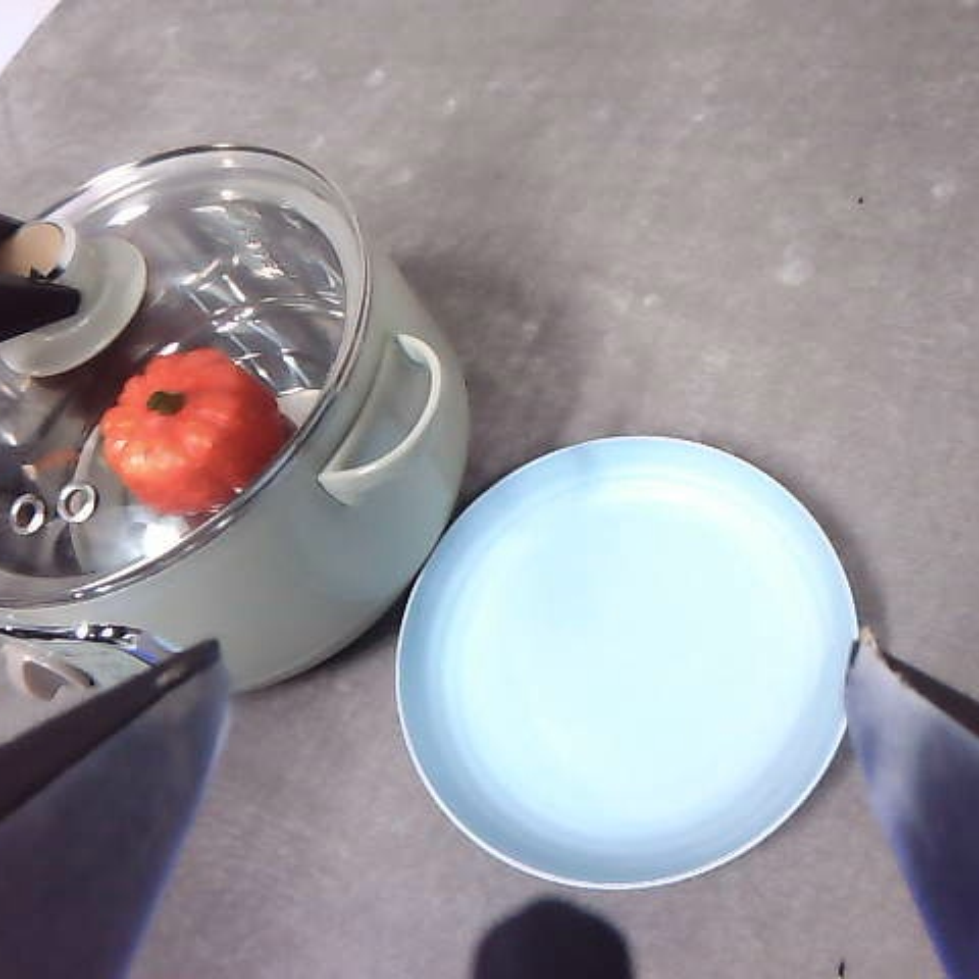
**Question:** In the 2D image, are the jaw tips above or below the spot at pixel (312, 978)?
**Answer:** Above.

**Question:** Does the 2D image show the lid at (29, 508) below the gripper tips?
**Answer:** No.

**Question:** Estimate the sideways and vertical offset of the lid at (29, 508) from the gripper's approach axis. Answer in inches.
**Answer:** Left: 7.8 in, then down: 2.6 in.

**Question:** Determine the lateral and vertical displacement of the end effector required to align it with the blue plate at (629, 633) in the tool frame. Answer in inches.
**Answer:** Right: 1.6 in, then down: 5.5 in.

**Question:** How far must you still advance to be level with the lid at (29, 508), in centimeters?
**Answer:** Approximately 22.0 cm.

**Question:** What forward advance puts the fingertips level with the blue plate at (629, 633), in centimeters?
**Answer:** Approximately 24.6 cm.

